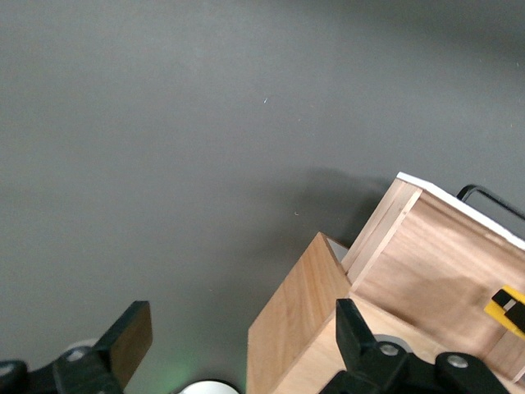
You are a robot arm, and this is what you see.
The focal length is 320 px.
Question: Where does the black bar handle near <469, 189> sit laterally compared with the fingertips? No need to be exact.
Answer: 11in right, approximately.

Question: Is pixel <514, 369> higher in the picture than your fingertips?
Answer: No.

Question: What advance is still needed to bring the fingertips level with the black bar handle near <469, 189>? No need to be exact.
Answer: About 10in along the axis.

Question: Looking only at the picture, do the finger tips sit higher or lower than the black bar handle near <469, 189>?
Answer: In the picture, the finger tips appear lower than the black bar handle near <469, 189>.

